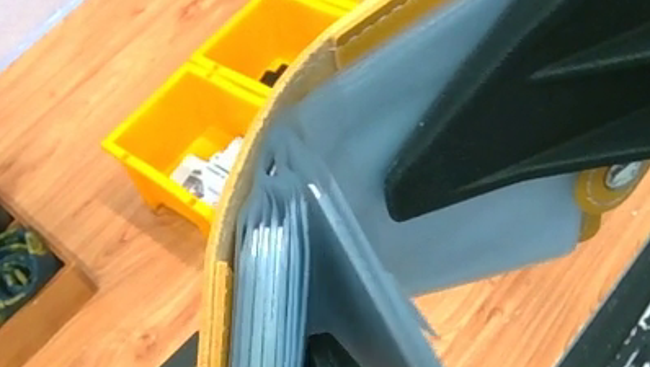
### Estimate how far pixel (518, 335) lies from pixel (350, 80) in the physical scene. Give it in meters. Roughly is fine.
0.45

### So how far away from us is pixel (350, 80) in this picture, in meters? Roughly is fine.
0.13

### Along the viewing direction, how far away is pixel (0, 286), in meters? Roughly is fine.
0.59

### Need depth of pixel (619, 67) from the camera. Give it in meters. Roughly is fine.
0.14

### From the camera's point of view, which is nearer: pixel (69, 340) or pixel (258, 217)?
pixel (258, 217)

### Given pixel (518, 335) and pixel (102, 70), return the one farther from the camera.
pixel (102, 70)

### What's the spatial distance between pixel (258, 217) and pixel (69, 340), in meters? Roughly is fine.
0.55

